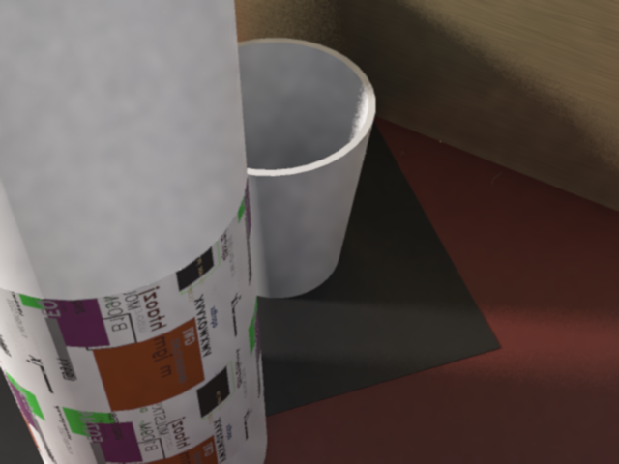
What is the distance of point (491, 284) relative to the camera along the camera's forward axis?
1.462ft

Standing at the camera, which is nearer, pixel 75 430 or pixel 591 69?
pixel 75 430

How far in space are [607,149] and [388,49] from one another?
112mm

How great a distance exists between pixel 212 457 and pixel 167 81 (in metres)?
0.165

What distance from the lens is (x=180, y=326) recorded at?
10.59 inches

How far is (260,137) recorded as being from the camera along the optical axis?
447mm

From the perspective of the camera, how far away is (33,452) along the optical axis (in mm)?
389

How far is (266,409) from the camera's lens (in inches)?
15.82

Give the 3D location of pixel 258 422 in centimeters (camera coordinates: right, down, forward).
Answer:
(-1.9, 7.2, 35.9)

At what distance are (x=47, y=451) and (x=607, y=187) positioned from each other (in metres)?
0.286

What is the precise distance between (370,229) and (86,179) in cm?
26.5

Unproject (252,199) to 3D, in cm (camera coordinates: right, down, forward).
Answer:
(-2.2, -1.3, 37.6)

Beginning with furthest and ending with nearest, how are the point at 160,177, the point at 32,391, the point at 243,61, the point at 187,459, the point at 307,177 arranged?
the point at 243,61
the point at 307,177
the point at 187,459
the point at 32,391
the point at 160,177

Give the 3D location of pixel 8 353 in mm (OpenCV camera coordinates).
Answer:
(-88, 36, 281)

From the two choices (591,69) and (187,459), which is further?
(591,69)

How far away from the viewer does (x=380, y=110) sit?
514 millimetres

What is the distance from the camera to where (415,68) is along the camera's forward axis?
0.458 m

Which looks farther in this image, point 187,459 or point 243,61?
point 243,61

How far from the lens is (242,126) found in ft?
0.846

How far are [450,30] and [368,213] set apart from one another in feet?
0.338

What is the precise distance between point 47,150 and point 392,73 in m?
0.291

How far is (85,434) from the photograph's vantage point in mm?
300

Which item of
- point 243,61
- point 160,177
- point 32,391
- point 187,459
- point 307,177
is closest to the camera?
point 160,177
